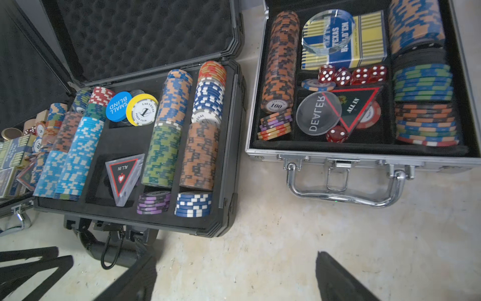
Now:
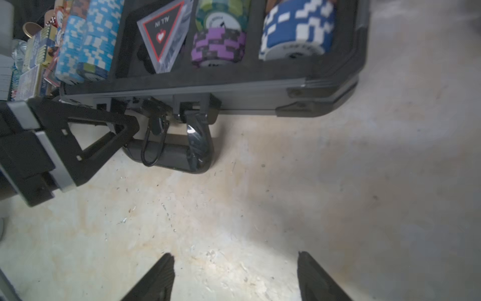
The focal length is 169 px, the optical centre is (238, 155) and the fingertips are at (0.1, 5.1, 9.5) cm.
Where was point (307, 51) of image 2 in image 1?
[196, 217]
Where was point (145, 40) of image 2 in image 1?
[110, 177]
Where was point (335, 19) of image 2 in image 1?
[211, 199]
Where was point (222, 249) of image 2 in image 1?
out of view
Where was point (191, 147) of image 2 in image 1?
[139, 256]
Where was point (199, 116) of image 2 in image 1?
[142, 240]
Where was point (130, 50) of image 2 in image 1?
[98, 178]
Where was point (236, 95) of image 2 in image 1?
[166, 228]
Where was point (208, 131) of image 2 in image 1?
[149, 247]
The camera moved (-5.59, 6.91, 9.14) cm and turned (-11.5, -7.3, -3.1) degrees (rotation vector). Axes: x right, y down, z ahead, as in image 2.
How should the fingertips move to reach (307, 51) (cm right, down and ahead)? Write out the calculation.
In image 1: (196, 217)
Lens distortion: small, but non-square pixels can throw off triangulation
Depth ≈ 8.5 cm
Right of the camera ≈ 3.5 cm
Down from the camera ≈ -4.9 cm
Offset = (right, down, depth) - fingertips = (3.5, -4.9, 8.5) - (0.1, 5.1, 9.5) = (3.4, -10.0, -1.0) cm
Between the fingers? no
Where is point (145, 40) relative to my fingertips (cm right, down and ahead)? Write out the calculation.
In image 1: (110, 177)
Lens distortion: small, but non-square pixels can throw off triangulation
Depth ≈ 15.1 cm
Right of the camera ≈ -8.3 cm
Down from the camera ≈ -9.7 cm
Offset = (right, down, depth) - fingertips = (-8.3, -9.7, 15.1) - (0.1, 5.1, 9.5) = (-8.4, -14.8, 5.6) cm
Between the fingers? no
